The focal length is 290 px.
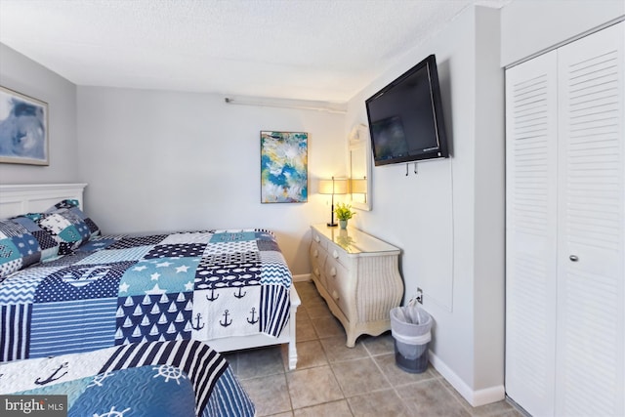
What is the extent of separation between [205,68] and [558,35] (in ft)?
8.34

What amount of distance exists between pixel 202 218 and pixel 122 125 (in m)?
1.32

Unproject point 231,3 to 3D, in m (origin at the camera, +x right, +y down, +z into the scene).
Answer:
(-0.47, -1.20, 1.70)

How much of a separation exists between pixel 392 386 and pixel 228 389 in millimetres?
1350

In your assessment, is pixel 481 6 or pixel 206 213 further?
pixel 206 213

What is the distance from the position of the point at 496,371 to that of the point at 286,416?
1269mm

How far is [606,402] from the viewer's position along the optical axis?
4.13ft

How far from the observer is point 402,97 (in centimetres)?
207

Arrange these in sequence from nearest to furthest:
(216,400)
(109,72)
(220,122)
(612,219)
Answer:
(216,400) < (612,219) < (109,72) < (220,122)

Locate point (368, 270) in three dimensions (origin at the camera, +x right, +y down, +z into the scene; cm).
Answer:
(45, 49, 232)

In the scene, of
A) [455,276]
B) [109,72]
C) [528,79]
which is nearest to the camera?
[528,79]

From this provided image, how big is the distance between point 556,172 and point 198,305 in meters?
2.10

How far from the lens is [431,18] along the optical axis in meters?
1.82

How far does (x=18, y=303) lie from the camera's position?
1.61 metres

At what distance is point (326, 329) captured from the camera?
2.57 meters

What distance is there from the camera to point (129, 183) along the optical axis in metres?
3.25

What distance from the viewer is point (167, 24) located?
1.92m

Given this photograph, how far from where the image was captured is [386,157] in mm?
2482

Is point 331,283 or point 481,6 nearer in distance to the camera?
point 481,6

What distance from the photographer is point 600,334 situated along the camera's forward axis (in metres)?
1.28

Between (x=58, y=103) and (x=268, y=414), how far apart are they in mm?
3340

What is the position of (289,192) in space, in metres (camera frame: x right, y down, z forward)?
(-0.29, -0.19, 3.61)

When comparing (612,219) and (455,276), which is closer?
(612,219)
